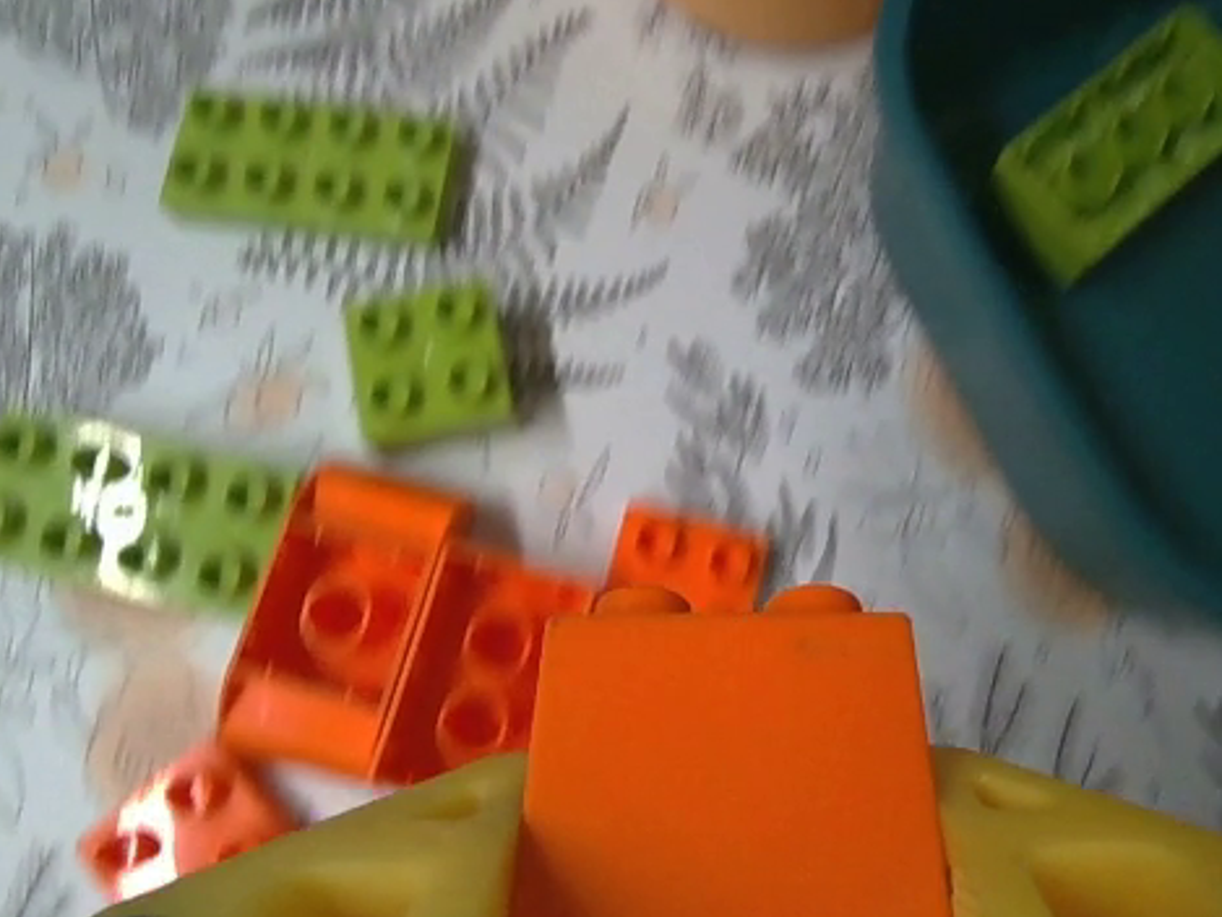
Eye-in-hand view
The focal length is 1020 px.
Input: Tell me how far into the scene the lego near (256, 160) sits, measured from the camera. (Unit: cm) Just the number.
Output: 23.0
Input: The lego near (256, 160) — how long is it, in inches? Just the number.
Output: 2.5
